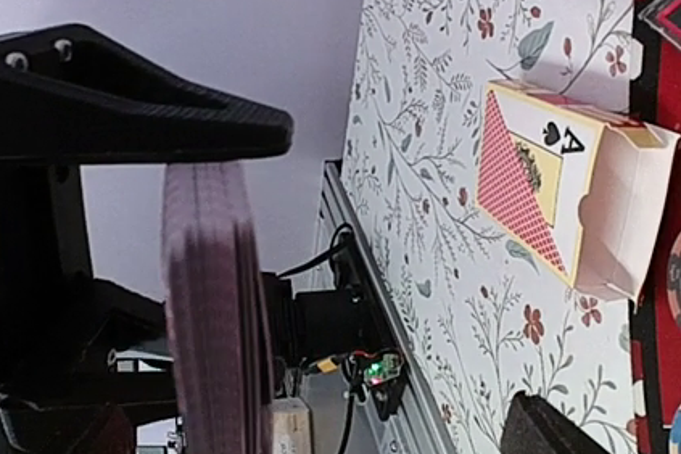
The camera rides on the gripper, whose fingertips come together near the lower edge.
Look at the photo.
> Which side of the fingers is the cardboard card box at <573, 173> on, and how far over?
3.8 in right
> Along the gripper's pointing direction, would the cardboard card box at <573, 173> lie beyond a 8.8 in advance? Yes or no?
no
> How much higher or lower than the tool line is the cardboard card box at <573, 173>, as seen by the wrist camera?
0.1 in up
